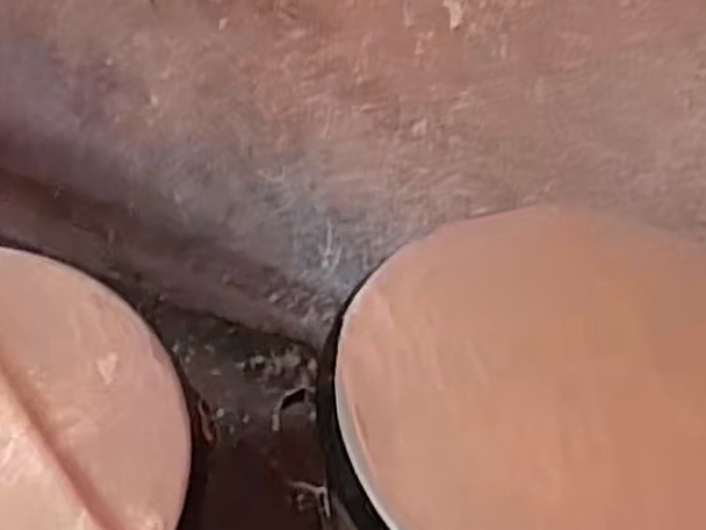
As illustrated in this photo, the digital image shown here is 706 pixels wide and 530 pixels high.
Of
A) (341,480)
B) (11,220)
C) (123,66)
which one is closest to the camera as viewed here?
(341,480)

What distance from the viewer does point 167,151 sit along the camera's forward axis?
5.033 ft

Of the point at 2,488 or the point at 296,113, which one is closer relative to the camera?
the point at 2,488

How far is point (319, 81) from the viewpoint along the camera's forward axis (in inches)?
51.66

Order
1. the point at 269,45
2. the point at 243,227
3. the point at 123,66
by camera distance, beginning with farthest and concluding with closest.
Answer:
the point at 243,227, the point at 123,66, the point at 269,45

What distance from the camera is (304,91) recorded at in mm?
1335

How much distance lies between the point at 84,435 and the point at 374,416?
205 mm

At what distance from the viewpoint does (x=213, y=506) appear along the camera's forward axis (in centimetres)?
157.5

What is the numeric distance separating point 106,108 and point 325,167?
1.340 feet

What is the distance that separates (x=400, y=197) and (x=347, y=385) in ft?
2.565

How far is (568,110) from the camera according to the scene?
1.233 m

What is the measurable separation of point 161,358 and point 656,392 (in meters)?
0.359

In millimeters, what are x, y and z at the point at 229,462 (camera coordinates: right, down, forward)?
(-227, 358, 1595)

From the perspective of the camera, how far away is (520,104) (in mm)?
1238

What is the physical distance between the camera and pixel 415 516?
599mm

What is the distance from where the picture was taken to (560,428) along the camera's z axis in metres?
0.648

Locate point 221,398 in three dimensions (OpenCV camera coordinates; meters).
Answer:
(-0.244, 0.244, 1.619)

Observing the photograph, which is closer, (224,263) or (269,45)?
(269,45)

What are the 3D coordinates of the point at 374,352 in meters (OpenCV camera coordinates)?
(0.013, 0.066, 0.678)

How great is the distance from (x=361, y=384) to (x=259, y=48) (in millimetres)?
773

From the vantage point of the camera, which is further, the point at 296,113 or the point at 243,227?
the point at 243,227

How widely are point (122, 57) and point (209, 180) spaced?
253mm

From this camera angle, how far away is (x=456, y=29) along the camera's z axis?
1191 millimetres
